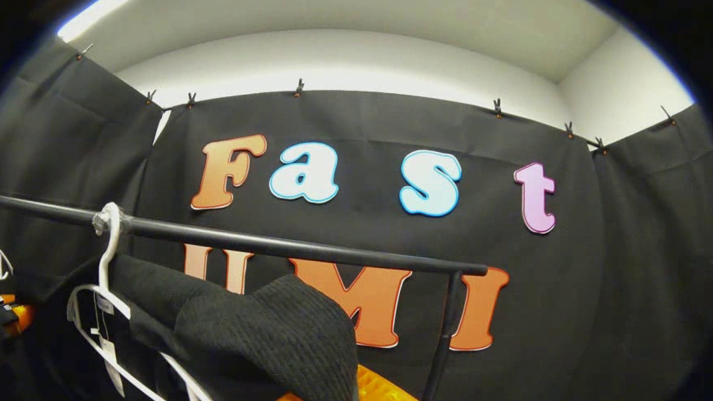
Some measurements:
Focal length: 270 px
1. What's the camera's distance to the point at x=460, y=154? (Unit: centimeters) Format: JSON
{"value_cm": 88.8}
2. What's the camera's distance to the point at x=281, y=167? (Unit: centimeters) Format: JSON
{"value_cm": 88.3}
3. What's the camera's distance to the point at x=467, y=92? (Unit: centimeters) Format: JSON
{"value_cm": 107.0}
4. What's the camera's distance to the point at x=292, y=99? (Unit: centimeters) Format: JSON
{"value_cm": 101.1}
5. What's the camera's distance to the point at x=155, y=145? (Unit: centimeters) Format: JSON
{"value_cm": 99.7}
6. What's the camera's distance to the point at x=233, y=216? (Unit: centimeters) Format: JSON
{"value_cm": 82.9}
